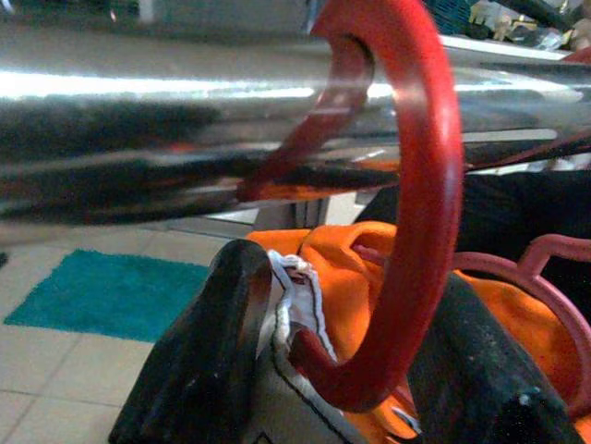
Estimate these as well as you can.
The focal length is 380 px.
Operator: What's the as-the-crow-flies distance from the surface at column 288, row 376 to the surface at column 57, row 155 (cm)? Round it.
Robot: ~6 cm
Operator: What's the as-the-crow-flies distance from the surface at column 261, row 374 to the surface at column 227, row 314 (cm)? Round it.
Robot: ~2 cm
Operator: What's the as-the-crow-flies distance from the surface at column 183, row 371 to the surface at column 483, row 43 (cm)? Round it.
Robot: ~90 cm
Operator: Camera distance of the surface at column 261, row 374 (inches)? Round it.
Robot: The surface at column 261, row 374 sits about 3 in away.
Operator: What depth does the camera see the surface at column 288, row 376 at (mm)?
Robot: Approximately 81 mm.
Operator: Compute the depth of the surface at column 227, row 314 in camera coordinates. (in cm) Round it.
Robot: Close to 7 cm.
